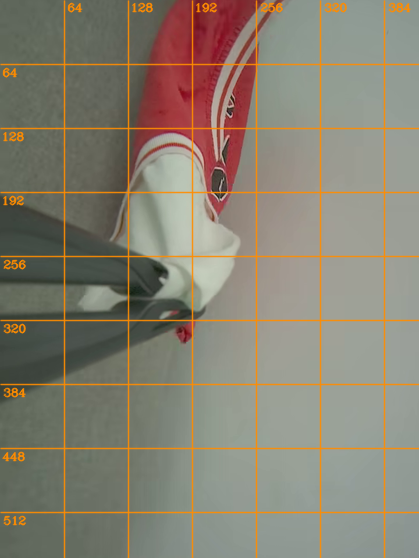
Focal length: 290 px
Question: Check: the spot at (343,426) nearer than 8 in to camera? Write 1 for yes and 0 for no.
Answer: 0

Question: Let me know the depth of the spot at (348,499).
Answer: Its depth is about 10.4 in.

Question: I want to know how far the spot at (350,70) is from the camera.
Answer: 16.1 in or so.

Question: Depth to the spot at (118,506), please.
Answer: Looks like 9.9 in.

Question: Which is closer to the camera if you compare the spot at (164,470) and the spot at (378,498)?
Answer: the spot at (378,498)

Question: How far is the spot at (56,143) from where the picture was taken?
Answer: Around 7.7 in.

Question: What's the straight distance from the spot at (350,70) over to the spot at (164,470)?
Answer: ~25.4 in

